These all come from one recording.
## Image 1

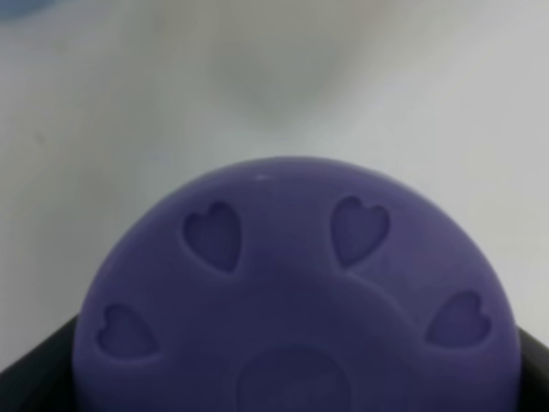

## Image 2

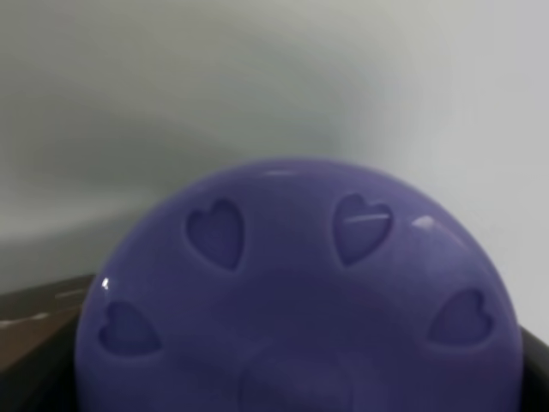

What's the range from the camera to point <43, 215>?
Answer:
~155 millimetres
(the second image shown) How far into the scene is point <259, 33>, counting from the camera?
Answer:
~157 millimetres
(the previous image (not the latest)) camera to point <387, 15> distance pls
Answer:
~217 millimetres
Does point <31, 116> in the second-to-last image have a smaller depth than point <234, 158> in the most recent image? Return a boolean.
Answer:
false
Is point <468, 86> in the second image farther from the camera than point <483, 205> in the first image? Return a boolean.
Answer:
false
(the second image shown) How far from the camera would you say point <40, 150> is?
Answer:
~153 millimetres
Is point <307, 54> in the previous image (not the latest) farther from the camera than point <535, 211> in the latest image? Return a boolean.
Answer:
true
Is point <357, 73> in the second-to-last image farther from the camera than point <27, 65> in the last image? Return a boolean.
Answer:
true
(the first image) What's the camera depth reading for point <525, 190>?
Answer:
~224 millimetres
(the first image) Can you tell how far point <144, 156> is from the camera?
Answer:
~228 millimetres
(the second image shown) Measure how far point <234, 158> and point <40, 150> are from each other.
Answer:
~57 millimetres
